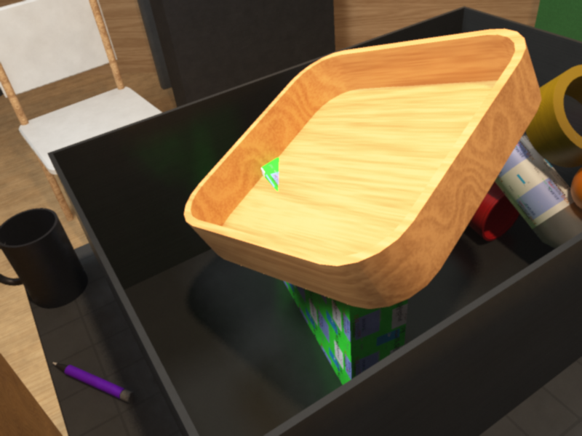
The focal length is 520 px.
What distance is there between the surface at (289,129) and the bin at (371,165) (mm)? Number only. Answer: 145
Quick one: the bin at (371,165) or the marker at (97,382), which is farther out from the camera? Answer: marker
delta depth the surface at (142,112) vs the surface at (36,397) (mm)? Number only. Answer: 343
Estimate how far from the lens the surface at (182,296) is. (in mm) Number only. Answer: 663
